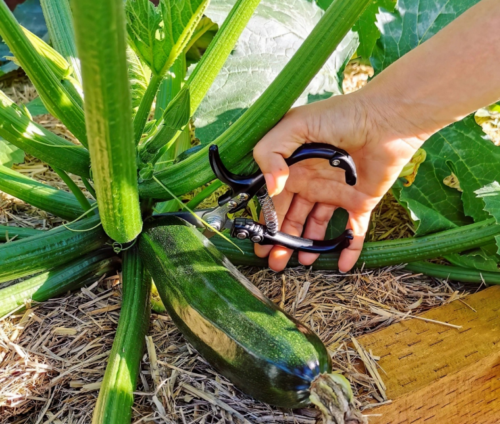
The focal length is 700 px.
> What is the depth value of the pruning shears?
It's 0.612 m away.
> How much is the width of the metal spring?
roughly 0.012 m
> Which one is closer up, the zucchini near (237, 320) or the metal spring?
That would be the zucchini.
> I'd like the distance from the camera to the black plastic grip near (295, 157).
I'd say 0.595 m.
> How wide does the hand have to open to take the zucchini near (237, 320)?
About 0.066 m across.
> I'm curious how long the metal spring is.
It's 0.041 m long.
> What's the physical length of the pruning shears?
My estimate is 0.173 m.
